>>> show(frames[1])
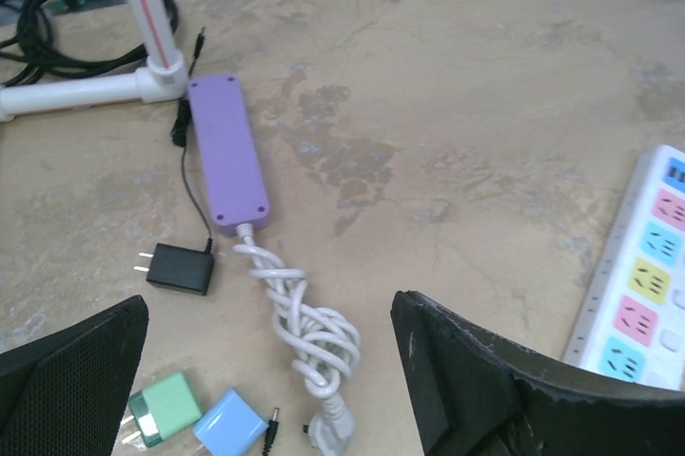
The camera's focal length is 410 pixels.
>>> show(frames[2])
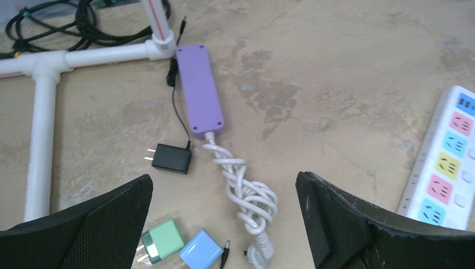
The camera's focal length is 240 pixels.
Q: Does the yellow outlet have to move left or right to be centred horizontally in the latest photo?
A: left
